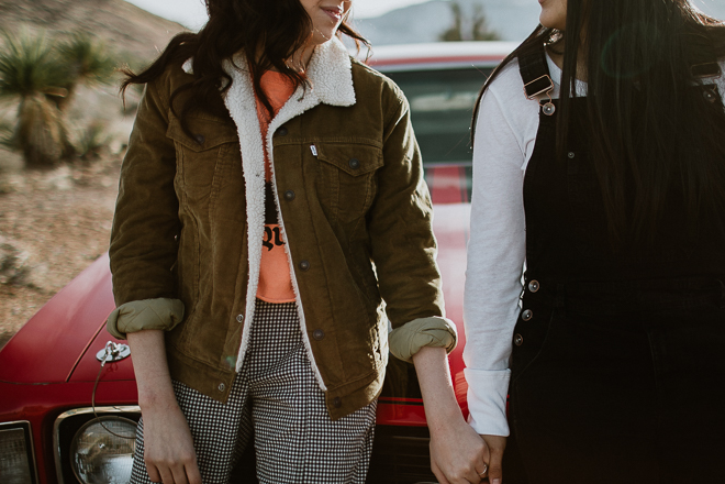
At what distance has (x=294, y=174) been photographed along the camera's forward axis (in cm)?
138

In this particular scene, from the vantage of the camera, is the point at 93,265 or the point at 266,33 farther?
the point at 93,265

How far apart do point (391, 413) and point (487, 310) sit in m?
0.42

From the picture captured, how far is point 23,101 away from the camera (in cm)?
934

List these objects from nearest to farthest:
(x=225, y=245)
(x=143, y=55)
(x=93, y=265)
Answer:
(x=225, y=245) < (x=93, y=265) < (x=143, y=55)

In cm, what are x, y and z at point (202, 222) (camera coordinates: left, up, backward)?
(31, 4, -140)

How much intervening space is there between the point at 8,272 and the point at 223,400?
4156 millimetres

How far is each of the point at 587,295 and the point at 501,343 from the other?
182mm

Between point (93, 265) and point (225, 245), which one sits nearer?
point (225, 245)

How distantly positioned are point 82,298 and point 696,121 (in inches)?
68.0

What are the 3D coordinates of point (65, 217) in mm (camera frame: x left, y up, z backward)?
(2691, 228, -6543)

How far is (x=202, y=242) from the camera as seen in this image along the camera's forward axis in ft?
4.67

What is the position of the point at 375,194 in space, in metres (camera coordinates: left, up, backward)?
(-0.03, 0.10, -1.45)

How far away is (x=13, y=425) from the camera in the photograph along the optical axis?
5.66 ft

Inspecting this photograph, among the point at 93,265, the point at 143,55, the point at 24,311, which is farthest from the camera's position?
the point at 143,55

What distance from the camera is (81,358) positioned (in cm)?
180

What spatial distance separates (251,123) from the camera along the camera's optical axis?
1.38 metres

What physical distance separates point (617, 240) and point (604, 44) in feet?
1.18

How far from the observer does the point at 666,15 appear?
1249mm

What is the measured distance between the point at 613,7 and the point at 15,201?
7051 millimetres

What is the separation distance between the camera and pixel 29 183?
26.5 ft

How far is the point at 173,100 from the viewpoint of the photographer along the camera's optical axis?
138 cm
